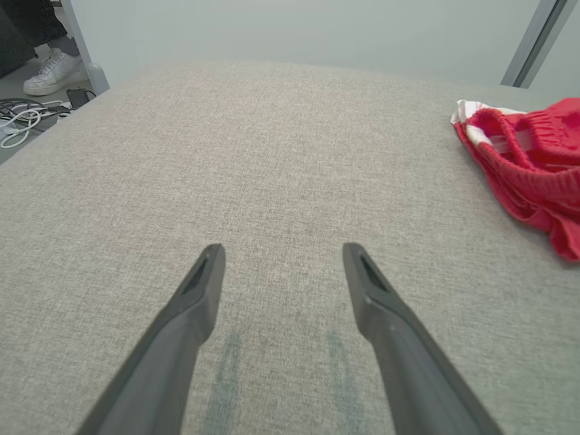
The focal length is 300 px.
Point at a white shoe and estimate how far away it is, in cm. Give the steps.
Pixel: (61, 73)
Edge pixels: (46, 58), (58, 89)
Span in pixels = sqrt((58 - 46)^2 + (89 - 58)^2) = 33 px
Physical span ≈ 13.4 cm
Depth = focal length * physical span / span in pixels = 300 * 13.4 / 33 = 121.8 cm
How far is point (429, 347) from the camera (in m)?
0.064
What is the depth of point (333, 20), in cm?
59.1
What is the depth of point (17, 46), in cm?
120.7
